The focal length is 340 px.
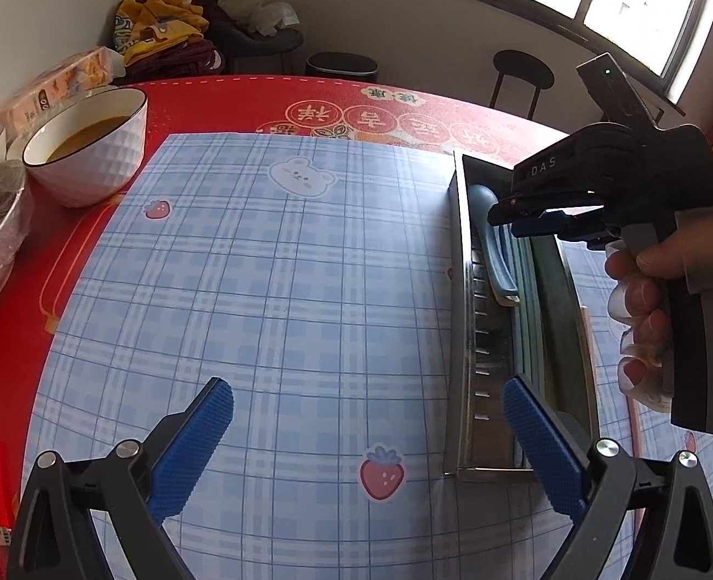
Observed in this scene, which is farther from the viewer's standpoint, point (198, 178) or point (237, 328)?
point (198, 178)

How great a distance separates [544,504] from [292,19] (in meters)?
1.105

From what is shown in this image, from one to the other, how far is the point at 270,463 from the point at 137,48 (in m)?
0.774

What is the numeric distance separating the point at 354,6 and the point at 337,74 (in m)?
0.309

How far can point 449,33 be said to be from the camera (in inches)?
35.59

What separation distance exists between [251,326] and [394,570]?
172mm

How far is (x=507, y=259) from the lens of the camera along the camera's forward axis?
0.885 feet

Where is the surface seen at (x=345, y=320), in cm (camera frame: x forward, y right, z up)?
(22.2, -0.8, -2.0)

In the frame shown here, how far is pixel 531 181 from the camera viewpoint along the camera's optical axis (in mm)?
172

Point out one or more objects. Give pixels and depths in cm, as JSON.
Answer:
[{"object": "white bowl", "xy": [90, 147], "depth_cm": 19.6}, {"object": "box", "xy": [459, 300], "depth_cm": 21.0}]

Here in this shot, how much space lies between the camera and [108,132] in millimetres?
204

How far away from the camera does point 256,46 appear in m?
0.716

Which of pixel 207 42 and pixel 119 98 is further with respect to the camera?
pixel 207 42

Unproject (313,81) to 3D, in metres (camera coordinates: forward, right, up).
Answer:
(0.455, -0.069, 0.328)

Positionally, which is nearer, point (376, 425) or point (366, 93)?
point (376, 425)

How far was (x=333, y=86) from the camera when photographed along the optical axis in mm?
450

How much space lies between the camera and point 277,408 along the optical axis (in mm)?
182

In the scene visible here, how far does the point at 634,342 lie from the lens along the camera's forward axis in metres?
0.125
